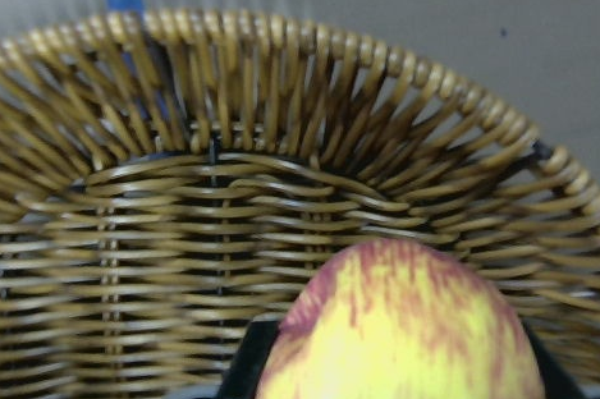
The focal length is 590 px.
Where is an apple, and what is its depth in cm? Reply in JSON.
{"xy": [403, 363], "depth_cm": 9.9}
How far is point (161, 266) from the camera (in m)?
0.171
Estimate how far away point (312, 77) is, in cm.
13.4
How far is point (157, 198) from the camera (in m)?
0.166
